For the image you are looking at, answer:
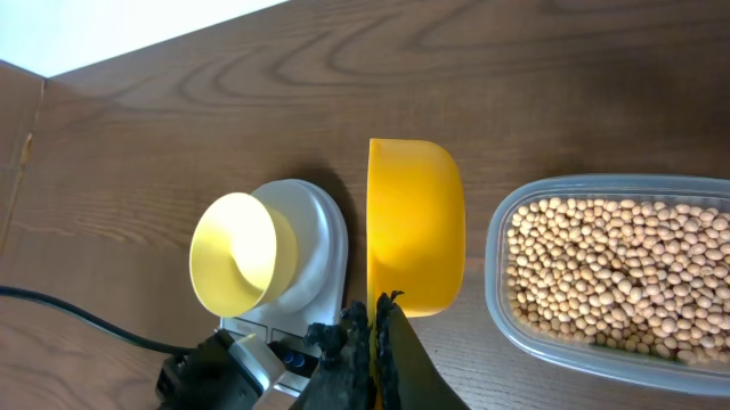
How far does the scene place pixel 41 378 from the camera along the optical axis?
0.624m

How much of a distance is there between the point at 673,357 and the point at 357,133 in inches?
12.52

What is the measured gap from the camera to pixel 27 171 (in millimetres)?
806

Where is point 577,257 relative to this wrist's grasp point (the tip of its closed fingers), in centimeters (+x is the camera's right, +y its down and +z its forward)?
(14.5, 0.2, 15.1)

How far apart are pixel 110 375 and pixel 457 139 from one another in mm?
590

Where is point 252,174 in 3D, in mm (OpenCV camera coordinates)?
(-140, -36, 477)

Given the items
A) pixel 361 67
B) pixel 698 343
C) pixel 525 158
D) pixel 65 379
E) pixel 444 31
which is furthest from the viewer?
pixel 65 379

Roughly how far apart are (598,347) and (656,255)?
0.068 meters

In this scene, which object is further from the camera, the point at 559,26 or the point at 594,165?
the point at 559,26

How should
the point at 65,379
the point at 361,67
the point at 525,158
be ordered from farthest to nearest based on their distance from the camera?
the point at 65,379, the point at 361,67, the point at 525,158

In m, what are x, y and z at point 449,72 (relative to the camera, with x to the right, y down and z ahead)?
(0.089, -0.132, 0.372)

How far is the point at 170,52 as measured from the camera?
2.040 feet

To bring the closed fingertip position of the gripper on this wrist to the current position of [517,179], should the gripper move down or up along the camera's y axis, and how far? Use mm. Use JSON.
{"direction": "up", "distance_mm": 55}

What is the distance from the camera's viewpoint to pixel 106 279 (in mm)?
589

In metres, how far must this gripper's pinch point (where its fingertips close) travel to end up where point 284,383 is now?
0.332

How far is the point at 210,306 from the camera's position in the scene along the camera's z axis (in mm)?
356

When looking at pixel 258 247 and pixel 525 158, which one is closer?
pixel 525 158

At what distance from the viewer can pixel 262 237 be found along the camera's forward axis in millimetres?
388

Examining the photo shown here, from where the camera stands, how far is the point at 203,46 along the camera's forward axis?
57.9 cm

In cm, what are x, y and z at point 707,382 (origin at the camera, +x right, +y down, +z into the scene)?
(18.1, 9.4, 19.3)

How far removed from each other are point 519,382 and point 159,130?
0.603 m

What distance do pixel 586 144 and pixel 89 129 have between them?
0.823m

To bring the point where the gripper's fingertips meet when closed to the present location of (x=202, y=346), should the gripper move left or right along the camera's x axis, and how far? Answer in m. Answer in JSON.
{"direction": "left", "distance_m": 0.116}

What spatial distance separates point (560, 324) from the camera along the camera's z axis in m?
0.241

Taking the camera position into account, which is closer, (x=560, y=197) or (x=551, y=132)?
(x=560, y=197)

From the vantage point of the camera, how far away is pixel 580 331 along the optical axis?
236 millimetres

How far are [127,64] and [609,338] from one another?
82.2cm
